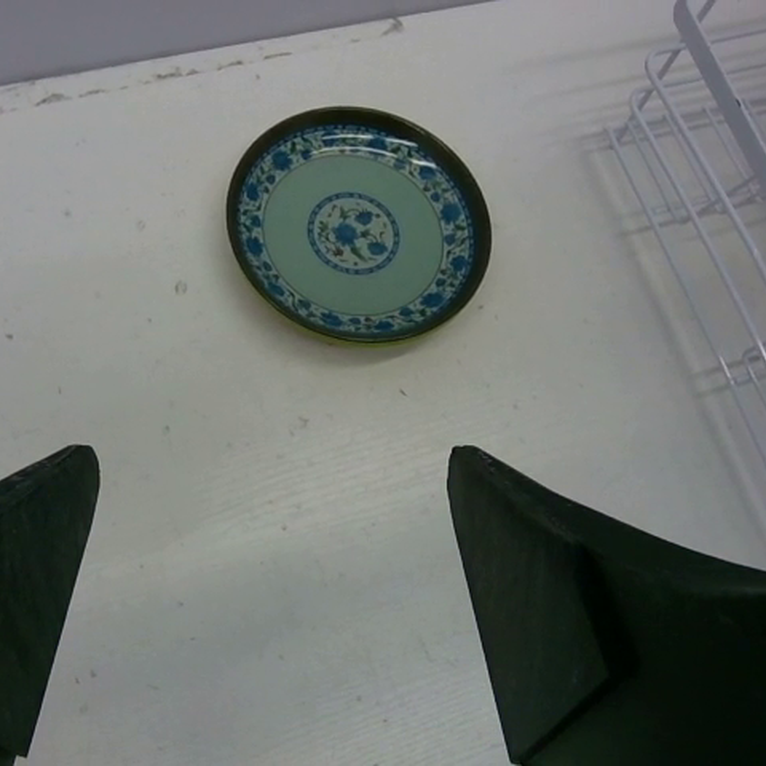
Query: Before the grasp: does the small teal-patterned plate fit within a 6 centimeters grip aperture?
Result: nope
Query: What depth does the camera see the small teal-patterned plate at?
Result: 36.1 centimeters
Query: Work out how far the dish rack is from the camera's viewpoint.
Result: 40.0 centimeters
